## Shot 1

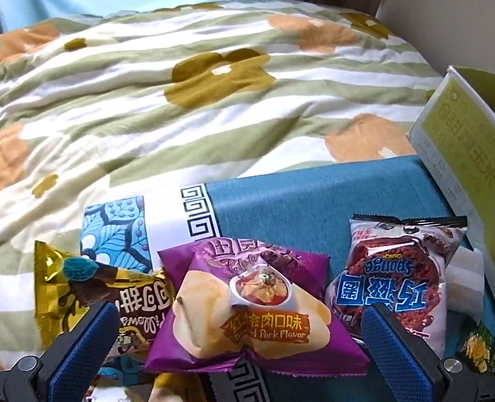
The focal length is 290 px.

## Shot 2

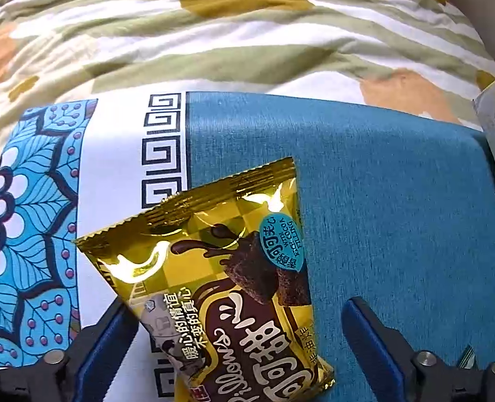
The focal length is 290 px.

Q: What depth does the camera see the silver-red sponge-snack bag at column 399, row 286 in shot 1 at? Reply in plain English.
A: The depth of the silver-red sponge-snack bag at column 399, row 286 in shot 1 is 174mm.
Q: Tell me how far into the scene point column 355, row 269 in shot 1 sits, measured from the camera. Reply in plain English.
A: Point column 355, row 269 in shot 1 is at a depth of 189mm.
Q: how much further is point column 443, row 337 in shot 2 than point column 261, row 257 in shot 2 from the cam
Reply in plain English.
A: Point column 443, row 337 in shot 2 is farther from the camera than point column 261, row 257 in shot 2 by 50mm.
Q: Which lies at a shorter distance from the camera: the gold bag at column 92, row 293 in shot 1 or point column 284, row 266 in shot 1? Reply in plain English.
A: Of point column 284, row 266 in shot 1 and the gold bag at column 92, row 293 in shot 1, the one nearer the lens is the gold bag at column 92, row 293 in shot 1.
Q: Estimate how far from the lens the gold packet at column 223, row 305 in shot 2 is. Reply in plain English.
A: Measured from the camera, the gold packet at column 223, row 305 in shot 2 is 93mm away.
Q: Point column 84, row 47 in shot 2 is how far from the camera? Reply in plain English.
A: Point column 84, row 47 in shot 2 has a depth from the camera of 384mm.
